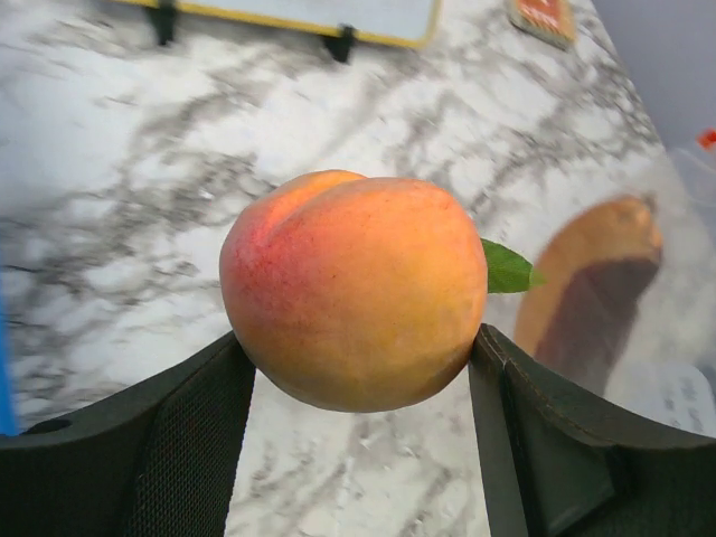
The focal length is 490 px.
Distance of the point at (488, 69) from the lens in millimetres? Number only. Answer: 545
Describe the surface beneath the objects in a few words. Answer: White and grey marble-patterned surface
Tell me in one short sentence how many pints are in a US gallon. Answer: There are eight pints in a US gallon.
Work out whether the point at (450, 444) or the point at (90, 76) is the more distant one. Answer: point at (450, 444)
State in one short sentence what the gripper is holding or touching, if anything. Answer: The gripper is holding a peach between its two black fingers.
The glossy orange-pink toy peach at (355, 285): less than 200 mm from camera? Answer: Yes.
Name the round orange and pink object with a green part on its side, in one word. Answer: Peach
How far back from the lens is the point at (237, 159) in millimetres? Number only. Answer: 384
